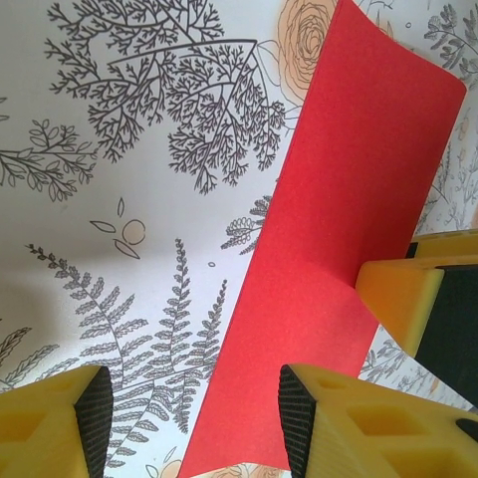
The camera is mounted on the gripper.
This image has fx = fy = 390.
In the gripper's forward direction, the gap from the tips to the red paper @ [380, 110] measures 0.100 metres.
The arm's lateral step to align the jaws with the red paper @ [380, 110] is 0.078 metres right.
